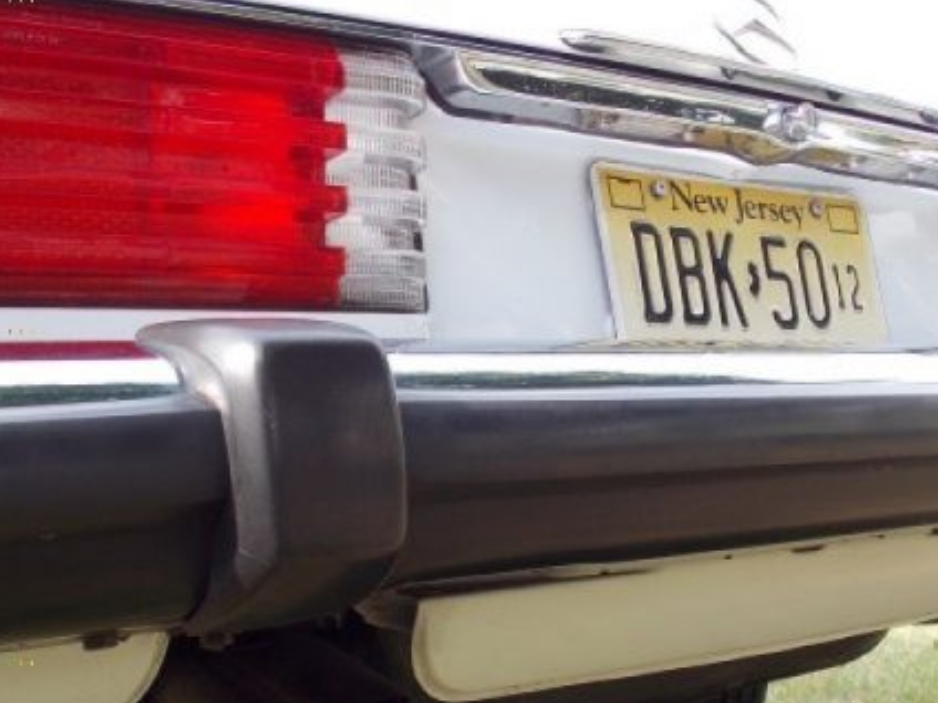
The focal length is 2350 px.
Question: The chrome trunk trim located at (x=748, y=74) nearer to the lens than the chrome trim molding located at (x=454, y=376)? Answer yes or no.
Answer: No

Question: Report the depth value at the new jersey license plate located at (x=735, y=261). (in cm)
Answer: 200.9cm

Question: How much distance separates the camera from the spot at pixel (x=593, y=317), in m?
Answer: 1.890m

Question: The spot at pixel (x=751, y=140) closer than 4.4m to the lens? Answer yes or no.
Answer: Yes

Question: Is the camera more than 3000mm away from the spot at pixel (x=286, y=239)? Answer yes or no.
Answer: No

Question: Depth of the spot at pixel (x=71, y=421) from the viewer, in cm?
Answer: 153.4cm

